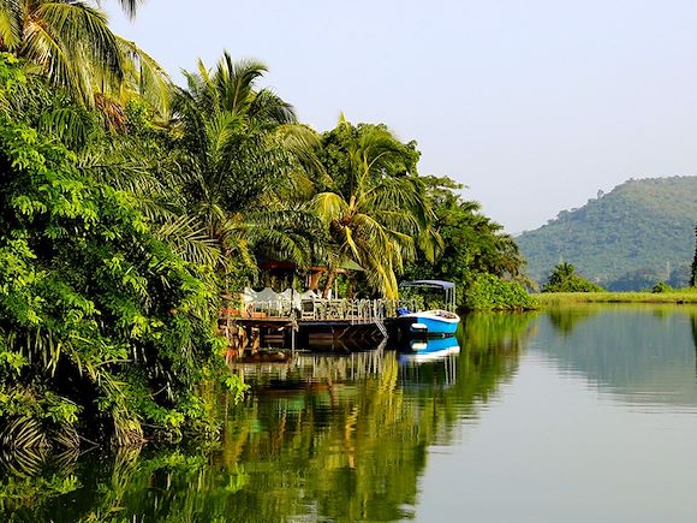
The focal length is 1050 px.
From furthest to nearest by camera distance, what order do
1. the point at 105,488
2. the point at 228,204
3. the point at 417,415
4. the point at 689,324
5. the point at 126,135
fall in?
the point at 689,324 > the point at 228,204 > the point at 126,135 > the point at 417,415 > the point at 105,488

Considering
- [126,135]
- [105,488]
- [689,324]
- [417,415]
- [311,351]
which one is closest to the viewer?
[105,488]

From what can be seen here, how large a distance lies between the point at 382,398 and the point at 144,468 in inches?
346

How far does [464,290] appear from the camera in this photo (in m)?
72.5

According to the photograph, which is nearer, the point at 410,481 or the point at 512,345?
the point at 410,481

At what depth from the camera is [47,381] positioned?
1418 cm

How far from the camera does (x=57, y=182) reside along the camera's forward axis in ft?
43.2

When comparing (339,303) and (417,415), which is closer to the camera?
(417,415)

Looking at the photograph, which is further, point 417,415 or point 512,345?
point 512,345

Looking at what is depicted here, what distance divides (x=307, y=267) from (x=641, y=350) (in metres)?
11.9

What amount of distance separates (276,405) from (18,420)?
690cm

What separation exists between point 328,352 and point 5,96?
70.6 ft

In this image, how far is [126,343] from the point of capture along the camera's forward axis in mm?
14416

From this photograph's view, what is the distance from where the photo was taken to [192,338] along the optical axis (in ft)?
50.7

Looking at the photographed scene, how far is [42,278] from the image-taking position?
13.6 meters

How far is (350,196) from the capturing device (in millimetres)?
43438

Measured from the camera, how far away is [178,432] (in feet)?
51.1

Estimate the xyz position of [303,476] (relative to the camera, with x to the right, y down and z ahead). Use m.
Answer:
(-0.56, 2.70, 13.18)

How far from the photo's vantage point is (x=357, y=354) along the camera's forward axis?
3451cm

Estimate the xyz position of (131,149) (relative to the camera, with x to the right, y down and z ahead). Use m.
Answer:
(-4.33, -2.23, 20.92)

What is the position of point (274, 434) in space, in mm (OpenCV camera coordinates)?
(-1162, 2721, 16519)

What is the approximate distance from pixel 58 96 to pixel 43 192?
167 inches

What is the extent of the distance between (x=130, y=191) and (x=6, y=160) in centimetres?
273
